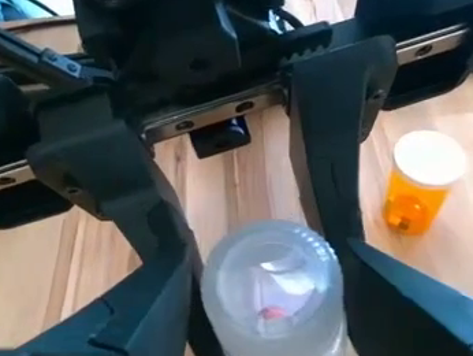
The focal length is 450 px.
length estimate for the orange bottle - 7.4 cm
